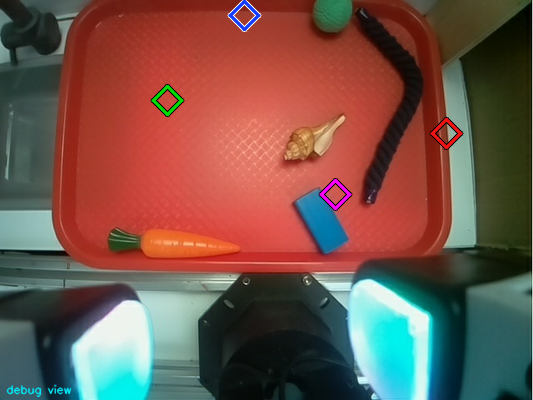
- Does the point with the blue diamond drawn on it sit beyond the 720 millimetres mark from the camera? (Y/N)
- N
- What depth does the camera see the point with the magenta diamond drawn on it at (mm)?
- The point with the magenta diamond drawn on it sits about 290 millimetres away.
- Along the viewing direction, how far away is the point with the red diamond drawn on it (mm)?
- Close to 288 millimetres.
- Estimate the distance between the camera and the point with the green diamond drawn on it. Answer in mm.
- Depth: 291 millimetres.
